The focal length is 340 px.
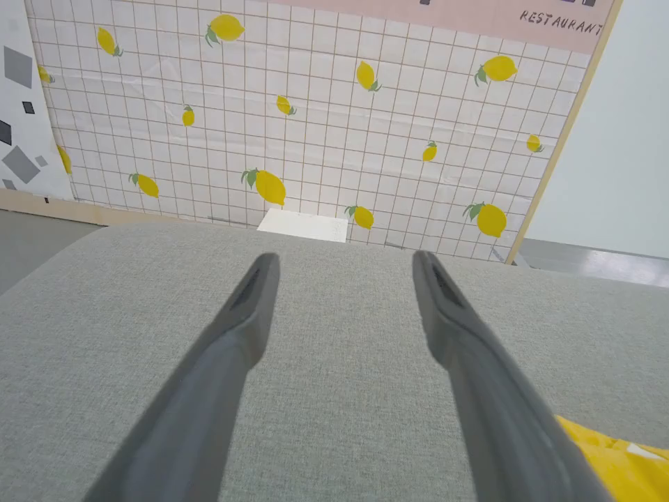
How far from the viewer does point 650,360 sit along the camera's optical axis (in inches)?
11.27

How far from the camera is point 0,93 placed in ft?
2.661

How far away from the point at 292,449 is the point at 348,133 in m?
0.732

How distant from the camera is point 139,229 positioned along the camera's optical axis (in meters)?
0.404

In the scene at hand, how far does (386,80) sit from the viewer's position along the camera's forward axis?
74.2 cm

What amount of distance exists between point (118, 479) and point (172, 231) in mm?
392

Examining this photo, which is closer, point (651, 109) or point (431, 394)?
point (431, 394)

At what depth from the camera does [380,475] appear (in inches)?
7.47

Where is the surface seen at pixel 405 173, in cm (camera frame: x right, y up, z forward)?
(17.8, 19.6, 85.3)

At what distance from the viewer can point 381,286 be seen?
339 mm

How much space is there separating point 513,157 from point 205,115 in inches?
29.66

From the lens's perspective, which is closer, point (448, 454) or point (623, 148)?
point (448, 454)

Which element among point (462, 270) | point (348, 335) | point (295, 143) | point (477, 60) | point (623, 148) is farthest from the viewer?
point (623, 148)

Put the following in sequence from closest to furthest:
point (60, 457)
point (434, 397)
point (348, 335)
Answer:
point (60, 457) → point (434, 397) → point (348, 335)

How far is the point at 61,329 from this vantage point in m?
0.257

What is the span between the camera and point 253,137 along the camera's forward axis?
83.1 cm

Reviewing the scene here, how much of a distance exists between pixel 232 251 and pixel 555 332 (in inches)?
12.75

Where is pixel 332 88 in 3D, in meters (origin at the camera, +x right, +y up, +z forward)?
(-0.006, 0.369, 0.758)

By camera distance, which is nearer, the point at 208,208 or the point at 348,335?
the point at 348,335

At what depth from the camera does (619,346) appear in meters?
0.298

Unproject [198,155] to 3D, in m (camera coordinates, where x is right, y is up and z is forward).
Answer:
(-0.353, 0.249, 0.868)

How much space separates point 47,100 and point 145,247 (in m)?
0.784

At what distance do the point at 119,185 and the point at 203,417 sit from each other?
1072 millimetres
